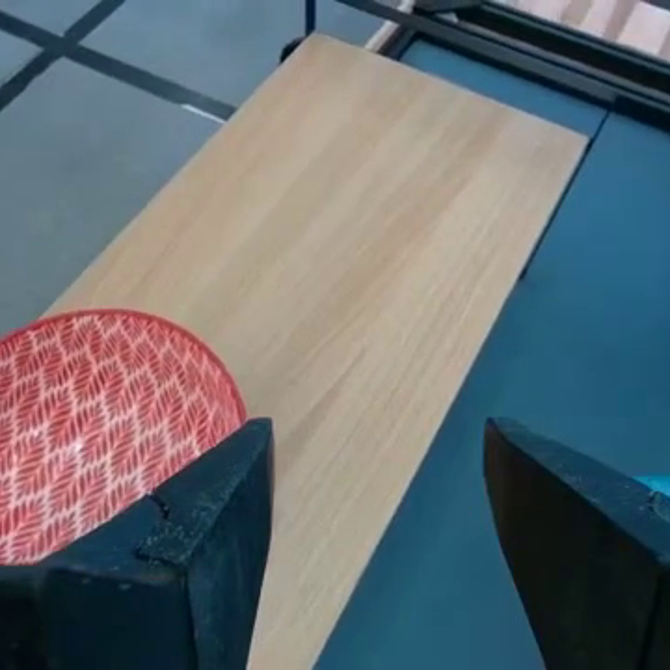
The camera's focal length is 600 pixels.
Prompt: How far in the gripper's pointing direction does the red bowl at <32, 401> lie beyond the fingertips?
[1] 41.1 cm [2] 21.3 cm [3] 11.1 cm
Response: 3

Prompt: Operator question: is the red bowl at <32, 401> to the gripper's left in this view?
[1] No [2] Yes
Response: 2

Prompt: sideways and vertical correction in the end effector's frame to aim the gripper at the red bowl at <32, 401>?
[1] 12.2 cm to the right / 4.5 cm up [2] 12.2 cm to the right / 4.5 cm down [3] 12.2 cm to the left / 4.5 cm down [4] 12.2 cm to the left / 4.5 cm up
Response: 3

